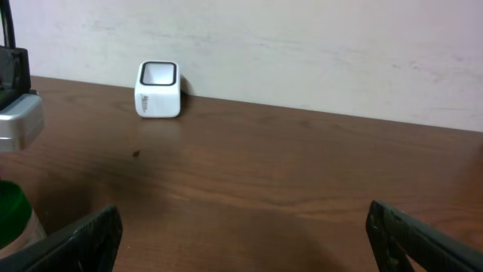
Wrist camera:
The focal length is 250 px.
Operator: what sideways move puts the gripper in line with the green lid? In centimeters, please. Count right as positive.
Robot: -17.7
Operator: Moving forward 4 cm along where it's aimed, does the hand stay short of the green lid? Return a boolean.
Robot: true
